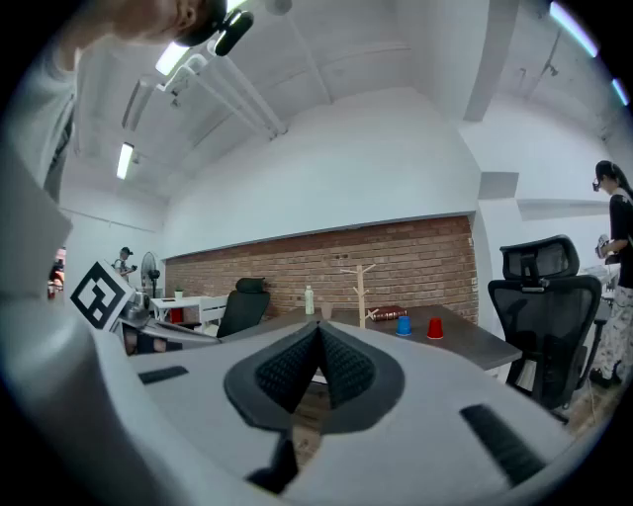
Operator: Which is nearer to us in this shot, the spot at pixel column 416, row 211 or the spot at pixel column 242, row 218?
Robot: The spot at pixel column 416, row 211.
Operator: Which is nearer to us in this shot, the spot at pixel column 211, row 169 or the spot at pixel column 214, row 219?
Robot: The spot at pixel column 214, row 219.
Operator: Which is nearer to us in this shot, the spot at pixel column 261, row 158 or the spot at pixel column 320, row 177?
Robot: The spot at pixel column 320, row 177.
Operator: How far is the spot at pixel column 435, row 218 from me, looking through this camera, in m?
Robot: Approx. 1.00 metres.
Operator: Report the point-to-point distance between the spot at pixel column 435, row 218 and the spot at pixel column 211, row 169. Use m.
Robot: Approx. 3.40 metres.
Operator: How far are the spot at pixel column 261, row 158 and the spot at pixel column 416, row 211 from each other, in m?
Robot: Approx. 1.84 metres.
